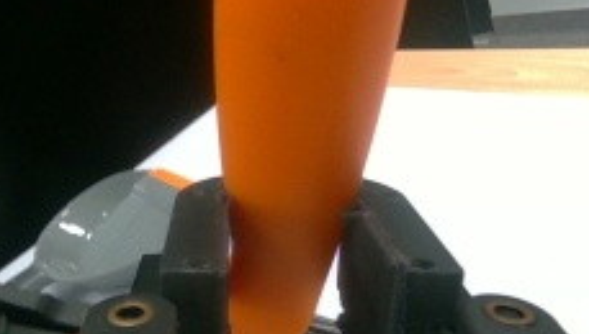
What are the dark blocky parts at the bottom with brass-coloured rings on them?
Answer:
They are the jaws of the gripper.
Kindly provide the distance between the point at 309,80 and the surface at 410,188. Answer in a sentence.
Answer:
From the point at 309,80 to the surface at 410,188 it is 0.309 metres.
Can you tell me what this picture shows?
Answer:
A dark gripper is holding a smooth orange object upright over a white surface, with a shiny grey object behind it on the left.
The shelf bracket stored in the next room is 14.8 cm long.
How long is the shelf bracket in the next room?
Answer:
The shelf bracket is 14.8 cm long.
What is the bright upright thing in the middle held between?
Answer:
Two dark gripper jaws
